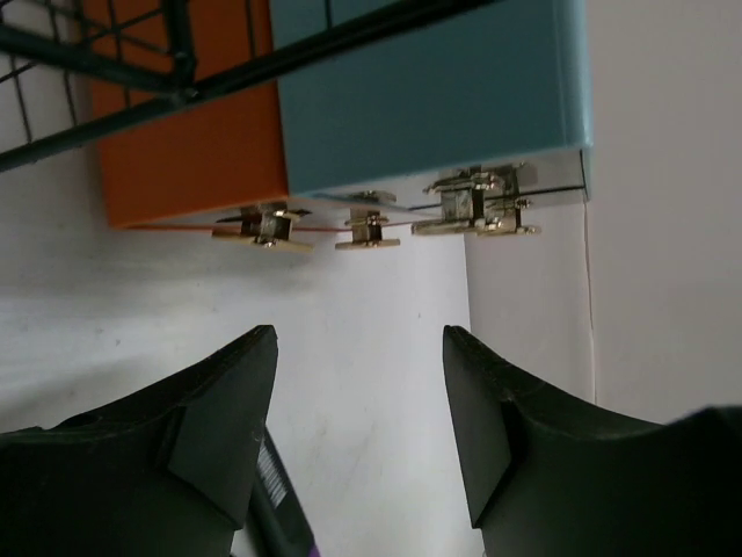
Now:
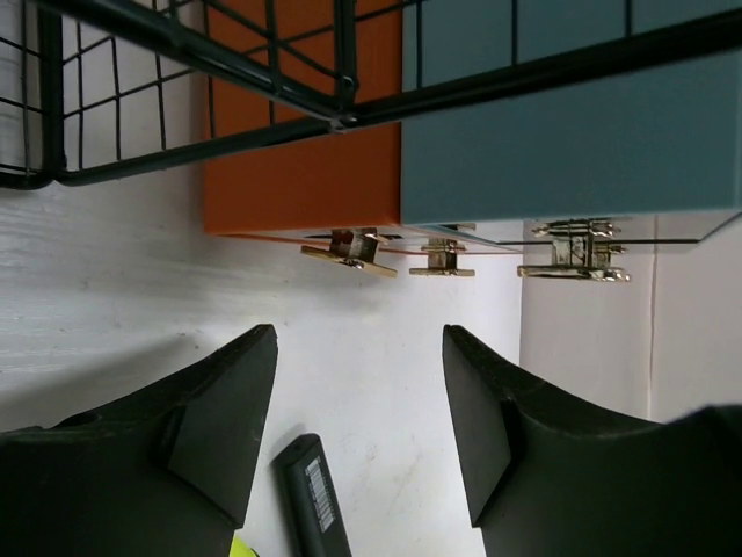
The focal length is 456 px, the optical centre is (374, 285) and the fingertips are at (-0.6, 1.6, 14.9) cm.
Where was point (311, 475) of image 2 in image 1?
[258, 454]
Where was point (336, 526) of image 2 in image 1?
[289, 500]
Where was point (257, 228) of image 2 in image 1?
[159, 215]
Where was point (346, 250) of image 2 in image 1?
[257, 231]
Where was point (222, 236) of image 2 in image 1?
[128, 229]
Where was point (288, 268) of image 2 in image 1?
[205, 255]
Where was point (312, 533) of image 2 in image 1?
[267, 511]
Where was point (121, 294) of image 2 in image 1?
[24, 297]
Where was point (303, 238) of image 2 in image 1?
[213, 223]
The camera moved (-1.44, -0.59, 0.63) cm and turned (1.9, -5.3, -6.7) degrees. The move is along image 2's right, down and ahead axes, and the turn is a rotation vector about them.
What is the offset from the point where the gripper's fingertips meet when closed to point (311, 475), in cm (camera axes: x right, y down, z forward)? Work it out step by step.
Same point in image 1: (258, 454)
Lens distortion: small
Without the rotation = (258, 454) rotated by (-1.9, 5.3, 6.7) degrees = (281, 455)
Disparity in x = 281 - 311 = -30 px
Pixels from centre = 281 - 374 = -93 px
Depth = (focal length * move right - pixels from centre * move ahead) / disparity = (456 * (-1.44) - (-93) * 0.63) / (-30) = (-656.64 - (-58.59)) / (-30) = -598.05 / (-30) = 19.9 cm
Right of the camera = (x - centre x) * depth / focal length = (311 - 374) * 19.9 / 456 = -2.7 cm
Down from the camera = (y - centre y) * depth / focal length = (475 - 285) * 19.9 / 456 = 8.3 cm
Offset = (right, down, depth) - fingertips = (-2.7, 8.3, 19.9) - (-0.6, 1.6, 14.9) = (-2.1, 6.7, 5.0) cm
Between the fingers? no
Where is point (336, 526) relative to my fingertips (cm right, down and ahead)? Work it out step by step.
Same point in image 1: (289, 500)
Lens distortion: small
Without the rotation = (289, 500) rotated by (-1.9, 5.3, 6.7) degrees = (306, 506)
Disparity in x = 306 - 336 = -30 px
Pixels from centre = 306 - 374 = -68 px
Depth = (focal length * move right - pixels from centre * move ahead) / disparity = (456 * (-1.44) - (-68) * 0.63) / (-30) = (-656.64 - (-42.84)) / (-30) = -613.8 / (-30) = 20.5 cm
Right of the camera ≈ -1.7 cm
Down from the camera ≈ 11.0 cm
Offset = (right, down, depth) - fingertips = (-1.7, 11.0, 20.5) - (-0.6, 1.6, 14.9) = (-1.1, 9.4, 5.6) cm
Between the fingers? no
